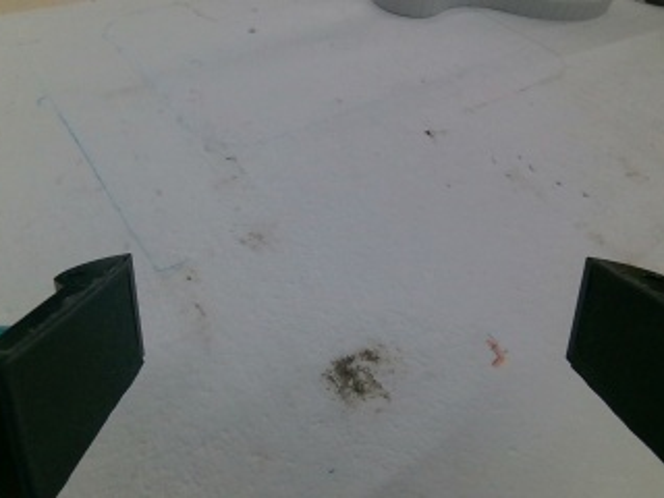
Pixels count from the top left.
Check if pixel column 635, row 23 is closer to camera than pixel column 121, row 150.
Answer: No
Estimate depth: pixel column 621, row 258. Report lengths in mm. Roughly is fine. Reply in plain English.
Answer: The picture puts pixel column 621, row 258 at a depth of 222 millimeters.
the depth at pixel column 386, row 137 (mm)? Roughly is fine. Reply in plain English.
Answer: The distance between the camera and pixel column 386, row 137 comes out to 263 millimeters.
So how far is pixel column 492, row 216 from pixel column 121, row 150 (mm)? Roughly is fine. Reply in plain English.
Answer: The direct distance between pixel column 492, row 216 and pixel column 121, row 150 works out to 192 millimeters.
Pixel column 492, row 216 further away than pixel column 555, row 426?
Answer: Yes
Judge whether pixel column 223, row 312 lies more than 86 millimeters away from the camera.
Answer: Yes
